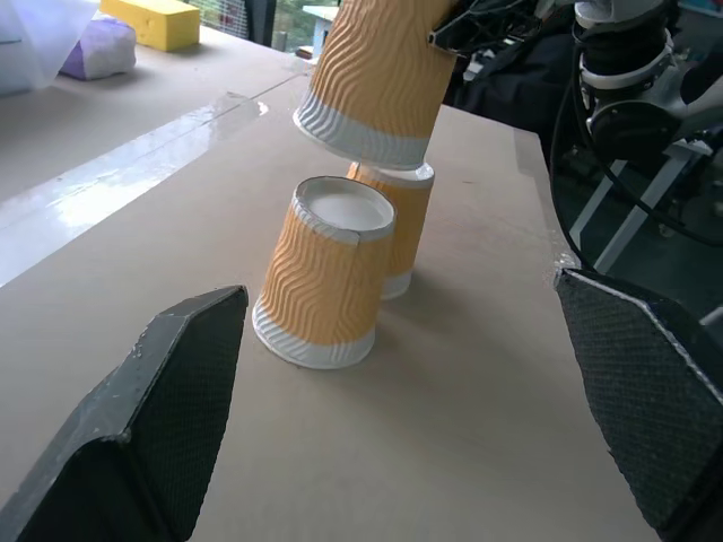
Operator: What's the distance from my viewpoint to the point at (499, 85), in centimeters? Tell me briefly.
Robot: The estimated depth of the point at (499, 85) from the camera is 82.6cm.
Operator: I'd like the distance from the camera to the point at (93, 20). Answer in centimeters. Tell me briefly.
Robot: The camera is separated from the point at (93, 20) by 42.9cm.
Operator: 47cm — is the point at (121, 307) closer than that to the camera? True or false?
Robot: true
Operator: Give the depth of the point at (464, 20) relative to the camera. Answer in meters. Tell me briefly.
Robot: The estimated depth of the point at (464, 20) from the camera is 0.201m.
